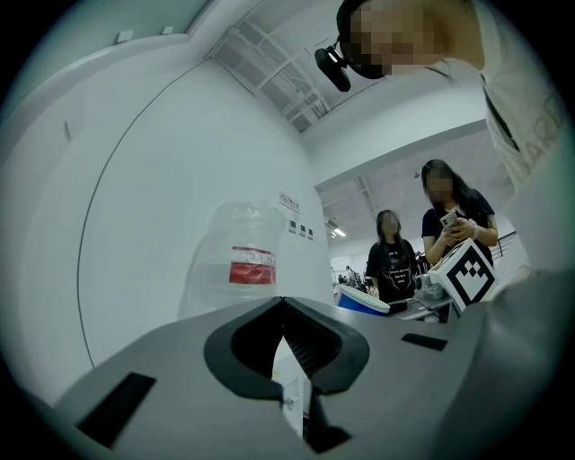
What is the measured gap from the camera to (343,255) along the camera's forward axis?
576.0 centimetres

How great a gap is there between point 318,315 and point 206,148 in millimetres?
833

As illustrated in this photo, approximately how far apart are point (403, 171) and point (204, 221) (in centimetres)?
425.2

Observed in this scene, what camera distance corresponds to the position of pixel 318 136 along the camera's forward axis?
1.761 meters

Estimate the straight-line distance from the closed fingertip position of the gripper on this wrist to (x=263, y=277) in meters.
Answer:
0.303

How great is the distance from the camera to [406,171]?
2.654 metres

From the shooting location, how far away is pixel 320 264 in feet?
4.220

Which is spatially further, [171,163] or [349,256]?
[349,256]

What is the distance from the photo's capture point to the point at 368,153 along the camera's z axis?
4.140 feet

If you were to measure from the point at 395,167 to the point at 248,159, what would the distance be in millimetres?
3662

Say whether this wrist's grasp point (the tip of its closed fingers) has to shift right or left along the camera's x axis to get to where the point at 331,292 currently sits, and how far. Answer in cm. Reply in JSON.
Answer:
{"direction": "right", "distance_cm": 46.7}

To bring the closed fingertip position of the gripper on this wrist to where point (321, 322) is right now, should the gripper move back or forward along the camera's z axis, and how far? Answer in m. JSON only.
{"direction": "back", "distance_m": 0.044}

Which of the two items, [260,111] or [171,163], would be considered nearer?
[171,163]

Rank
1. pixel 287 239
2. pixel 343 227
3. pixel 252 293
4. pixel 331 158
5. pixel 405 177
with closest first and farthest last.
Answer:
pixel 252 293
pixel 287 239
pixel 331 158
pixel 405 177
pixel 343 227

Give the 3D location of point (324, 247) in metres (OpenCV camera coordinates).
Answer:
(0.423, 0.198, 1.480)

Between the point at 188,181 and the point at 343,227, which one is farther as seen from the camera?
the point at 343,227

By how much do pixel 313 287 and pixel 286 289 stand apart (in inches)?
14.19

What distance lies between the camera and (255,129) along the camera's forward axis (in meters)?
0.986

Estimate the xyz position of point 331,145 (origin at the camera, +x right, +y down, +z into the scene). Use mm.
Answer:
(593, -1148, 1606)

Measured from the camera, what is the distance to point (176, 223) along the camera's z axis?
0.428m

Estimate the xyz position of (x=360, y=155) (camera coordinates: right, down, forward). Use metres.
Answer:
(0.841, -0.848, 1.323)

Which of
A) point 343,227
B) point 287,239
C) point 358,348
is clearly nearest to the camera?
point 358,348

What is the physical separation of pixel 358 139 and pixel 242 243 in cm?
179.9

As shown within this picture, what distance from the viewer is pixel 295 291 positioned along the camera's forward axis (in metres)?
0.878

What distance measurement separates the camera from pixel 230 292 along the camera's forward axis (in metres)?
0.335

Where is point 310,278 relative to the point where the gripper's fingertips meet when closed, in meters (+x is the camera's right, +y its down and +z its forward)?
(0.186, 0.349, 0.972)

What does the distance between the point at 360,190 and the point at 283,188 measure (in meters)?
3.434
